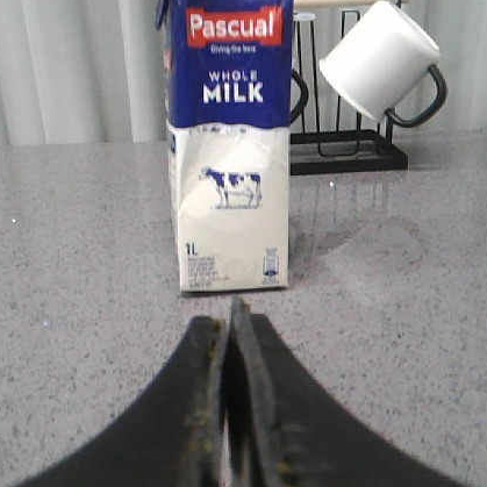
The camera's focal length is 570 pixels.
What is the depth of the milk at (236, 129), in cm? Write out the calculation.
Actual size ≈ 7.2 cm
Opposite edges: (169, 129), (288, 129)
Size in the image = 288 - 169 = 119 px
Distance from the camera = focal length × actual size / size in the image = 570 × 7.2 / 119 = 34.5 cm
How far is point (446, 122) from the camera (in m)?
0.78
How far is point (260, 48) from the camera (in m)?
0.32
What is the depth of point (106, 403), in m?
0.29
